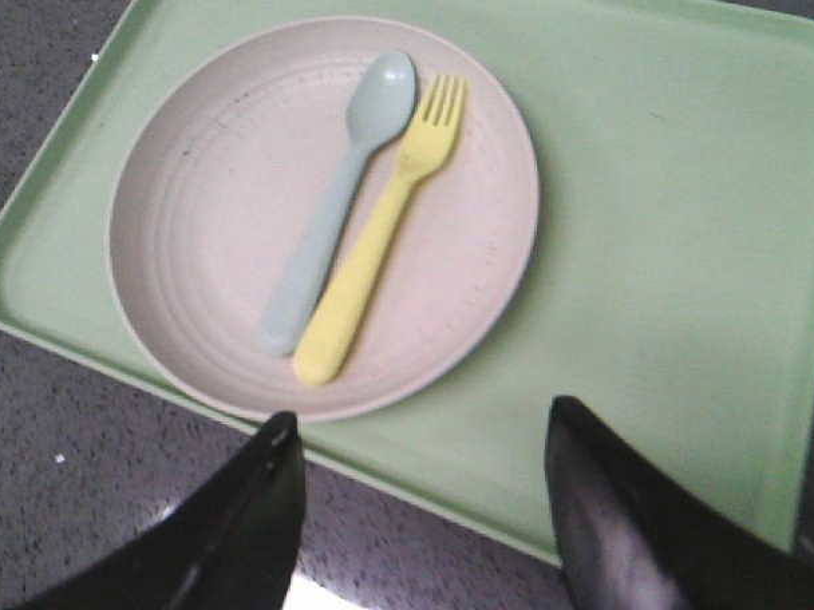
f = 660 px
Operator: How far are the gripper fingertips from the yellow fork at [429, 138] in metres? Answer in JSON.
Robot: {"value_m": 0.234}
Operator: Along the approach direction, how far is the plate at [226, 171] past the fingertips in metres? Answer in JSON.
Robot: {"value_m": 0.241}
Operator: Is the plate at [226, 171] on the left or right of the gripper as seen in the photo? Answer in JSON.
Robot: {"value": "left"}
